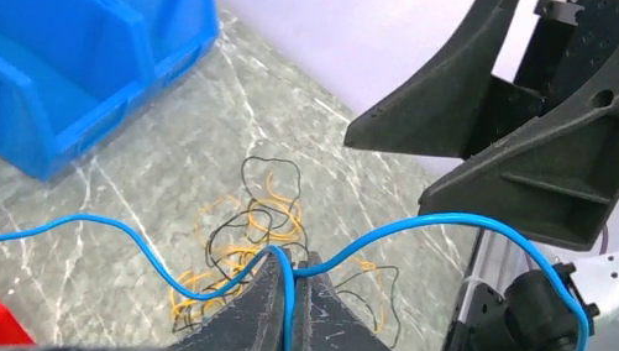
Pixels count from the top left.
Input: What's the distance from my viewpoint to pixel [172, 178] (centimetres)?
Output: 56.7
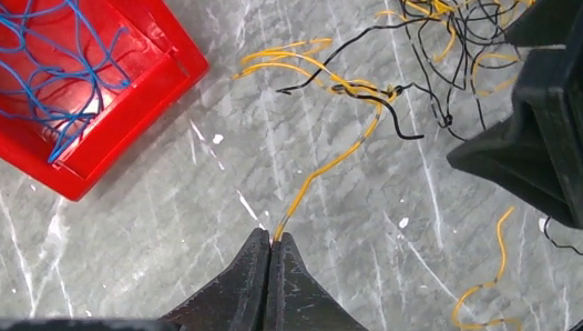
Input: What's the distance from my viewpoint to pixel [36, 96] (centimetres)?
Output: 31.8
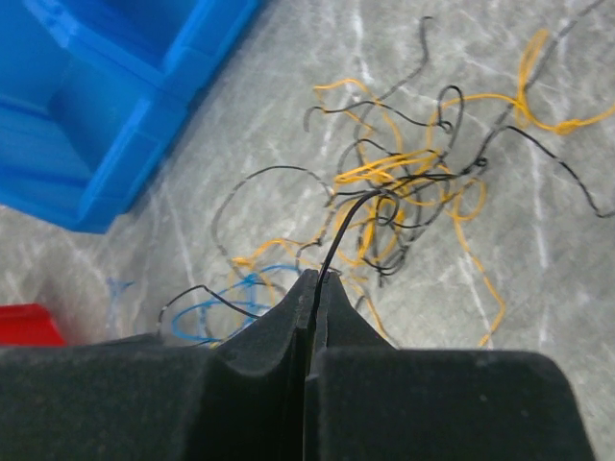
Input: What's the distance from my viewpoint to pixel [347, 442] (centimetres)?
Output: 2.9
